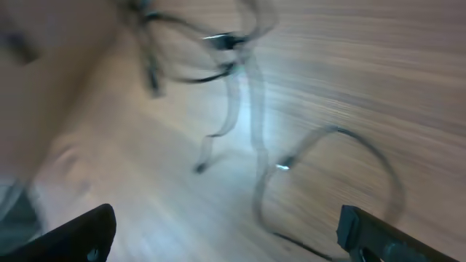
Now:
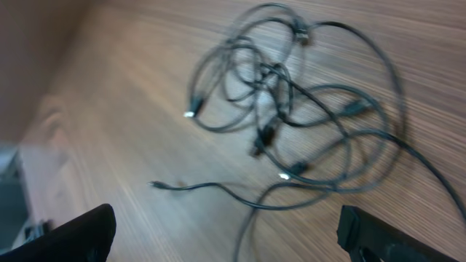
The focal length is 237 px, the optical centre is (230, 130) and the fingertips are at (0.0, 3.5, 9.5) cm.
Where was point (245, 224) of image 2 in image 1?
[256, 202]
